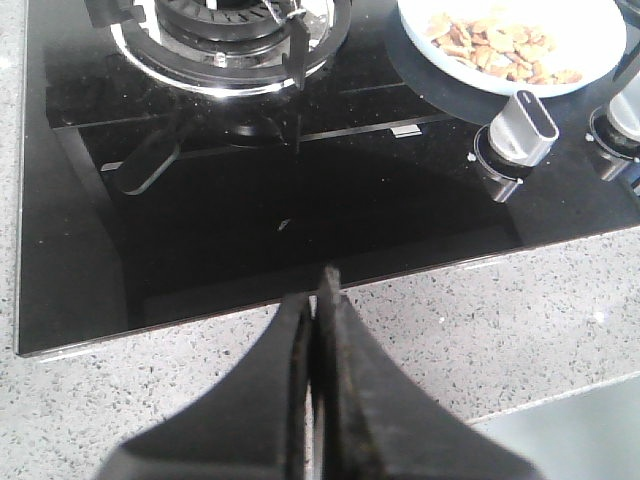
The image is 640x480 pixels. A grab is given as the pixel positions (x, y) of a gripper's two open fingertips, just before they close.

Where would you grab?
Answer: [[497, 106], [519, 183]]

